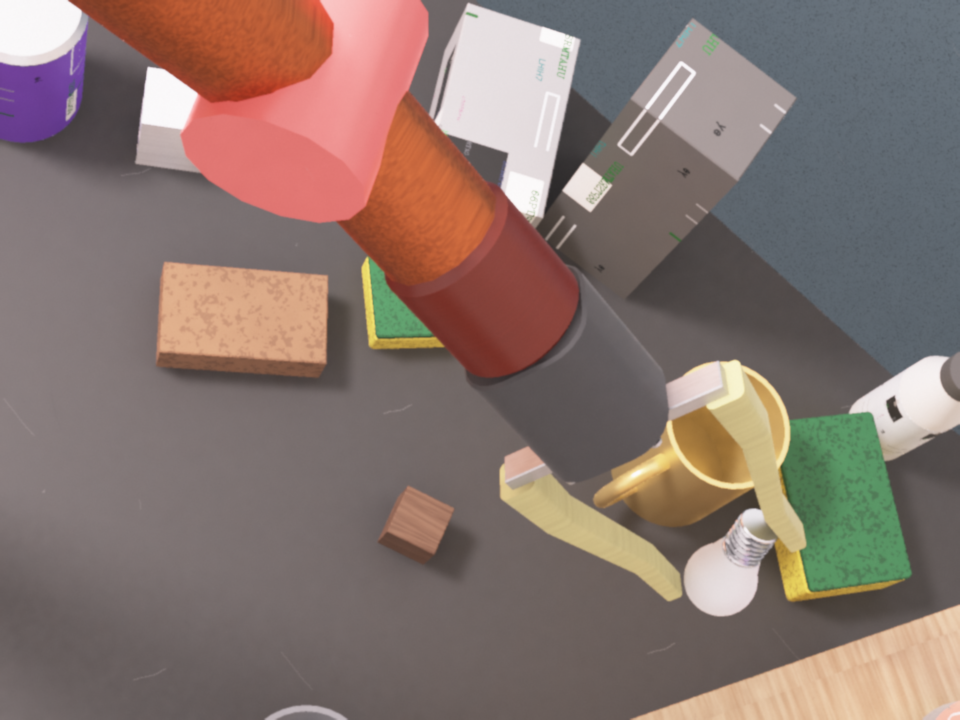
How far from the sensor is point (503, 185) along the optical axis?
105.3cm

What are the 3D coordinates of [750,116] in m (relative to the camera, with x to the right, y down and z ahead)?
(0.151, -0.136, 0.960)

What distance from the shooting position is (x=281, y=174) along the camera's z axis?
1.652 ft

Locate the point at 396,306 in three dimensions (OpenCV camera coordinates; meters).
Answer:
(-0.051, -0.033, 1.053)

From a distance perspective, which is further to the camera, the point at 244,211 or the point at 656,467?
the point at 244,211

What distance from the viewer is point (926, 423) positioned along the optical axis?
1.060 meters

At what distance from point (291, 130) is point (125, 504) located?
0.565 metres

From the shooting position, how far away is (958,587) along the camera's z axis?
3.674 feet

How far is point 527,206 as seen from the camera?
105.3 centimetres

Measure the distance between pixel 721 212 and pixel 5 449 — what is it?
87.2cm

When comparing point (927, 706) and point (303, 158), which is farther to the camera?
point (927, 706)

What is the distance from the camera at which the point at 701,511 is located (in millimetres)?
1044

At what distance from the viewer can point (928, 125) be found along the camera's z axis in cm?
139.1

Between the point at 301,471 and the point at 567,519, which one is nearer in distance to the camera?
the point at 567,519

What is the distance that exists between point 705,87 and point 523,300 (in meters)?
0.442

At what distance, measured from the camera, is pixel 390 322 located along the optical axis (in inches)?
41.30

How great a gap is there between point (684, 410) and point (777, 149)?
0.980 m
